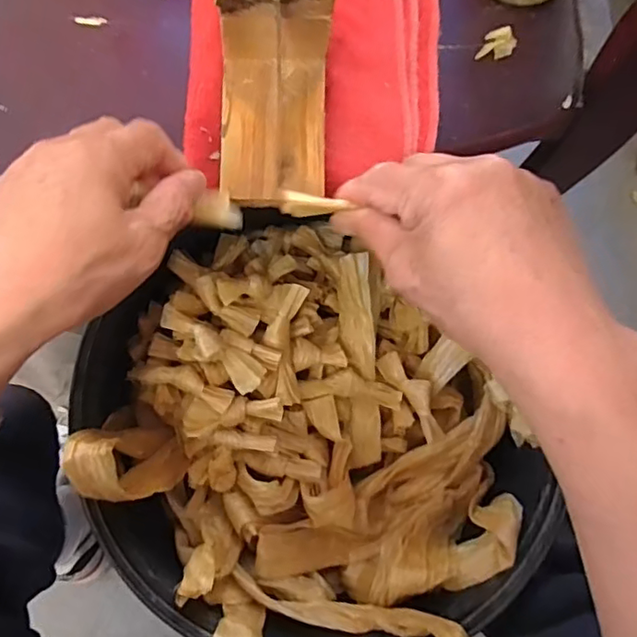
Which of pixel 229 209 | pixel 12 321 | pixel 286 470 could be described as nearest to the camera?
pixel 12 321

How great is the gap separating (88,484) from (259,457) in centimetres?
13.5

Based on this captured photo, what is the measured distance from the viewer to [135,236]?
246mm

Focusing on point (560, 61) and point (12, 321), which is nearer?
point (12, 321)

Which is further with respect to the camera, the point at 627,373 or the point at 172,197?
the point at 172,197

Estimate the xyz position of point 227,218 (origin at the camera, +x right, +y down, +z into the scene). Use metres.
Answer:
(-0.051, -0.055, 0.318)

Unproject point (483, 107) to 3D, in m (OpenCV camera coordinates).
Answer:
(0.105, -0.135, 0.380)

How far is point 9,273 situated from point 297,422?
0.28m

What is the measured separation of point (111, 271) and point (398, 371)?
0.900 feet

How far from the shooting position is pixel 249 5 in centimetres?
29.1

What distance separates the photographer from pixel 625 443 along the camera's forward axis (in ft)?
0.73

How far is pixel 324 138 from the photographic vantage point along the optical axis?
0.34m

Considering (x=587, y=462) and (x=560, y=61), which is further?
(x=560, y=61)

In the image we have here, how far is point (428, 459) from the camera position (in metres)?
0.47

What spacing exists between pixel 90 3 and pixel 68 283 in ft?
0.79

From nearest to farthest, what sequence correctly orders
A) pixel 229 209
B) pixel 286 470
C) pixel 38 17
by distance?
1. pixel 229 209
2. pixel 38 17
3. pixel 286 470

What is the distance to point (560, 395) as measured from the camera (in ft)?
0.76

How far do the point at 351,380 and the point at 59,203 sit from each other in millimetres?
271

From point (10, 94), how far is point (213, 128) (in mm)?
130

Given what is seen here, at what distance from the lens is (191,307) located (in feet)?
1.35

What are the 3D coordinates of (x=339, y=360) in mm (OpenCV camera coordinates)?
(15, 31, 436)

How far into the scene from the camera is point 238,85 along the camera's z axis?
337mm

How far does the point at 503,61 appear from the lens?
1.253ft
